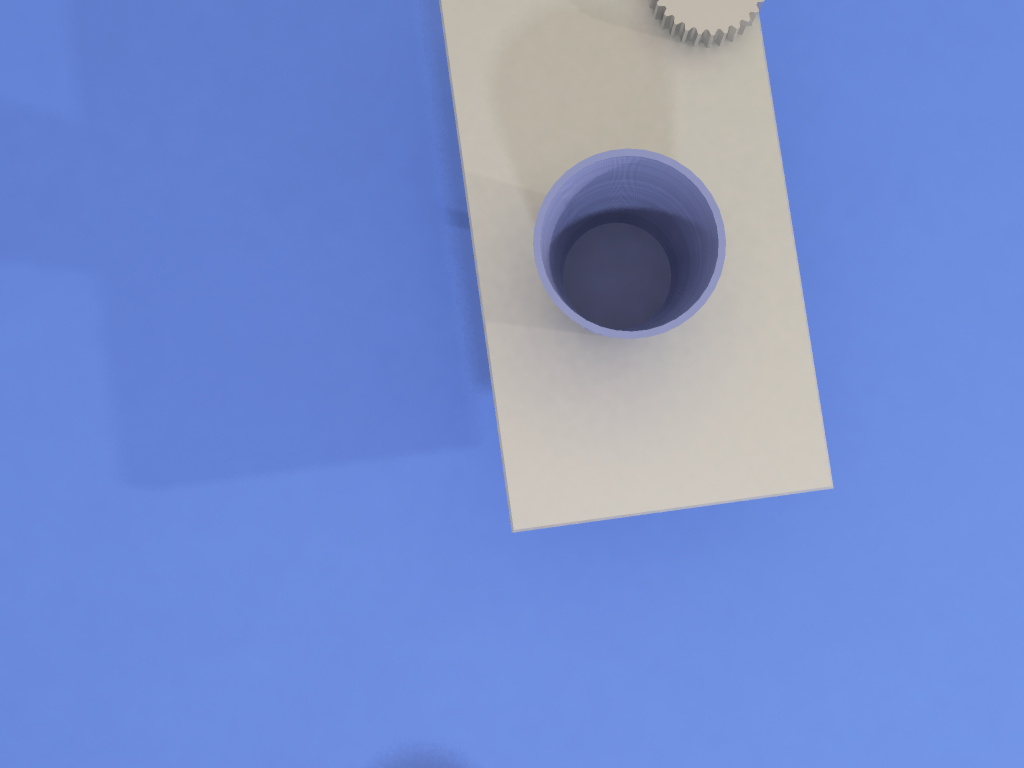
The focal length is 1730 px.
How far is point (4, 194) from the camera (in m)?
0.873
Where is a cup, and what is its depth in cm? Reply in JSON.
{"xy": [629, 243], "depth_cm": 77.8}
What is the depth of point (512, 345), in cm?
77.6
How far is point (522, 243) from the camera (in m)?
0.781
